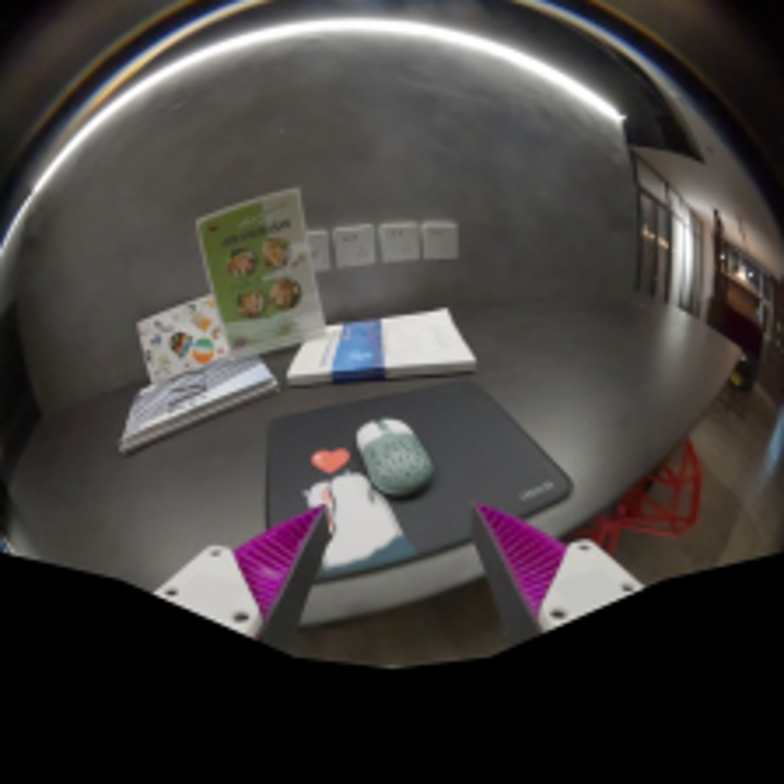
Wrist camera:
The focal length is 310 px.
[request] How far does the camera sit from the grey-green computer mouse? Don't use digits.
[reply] twenty-eight centimetres
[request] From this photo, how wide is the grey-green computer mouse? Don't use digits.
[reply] five centimetres
